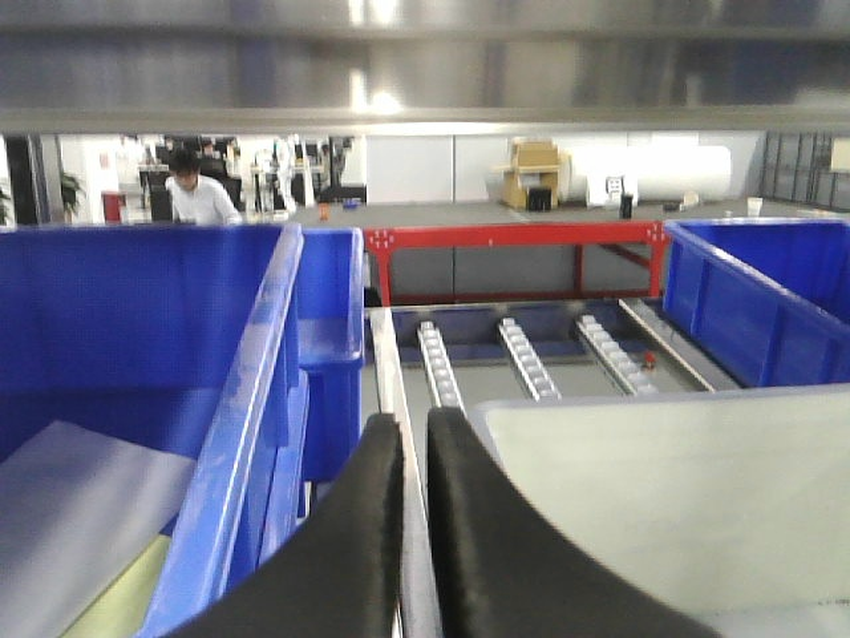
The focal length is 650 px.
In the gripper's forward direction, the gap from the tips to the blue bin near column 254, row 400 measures 16 cm.
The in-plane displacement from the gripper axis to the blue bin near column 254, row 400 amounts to 7 cm to the left and 9 cm down.
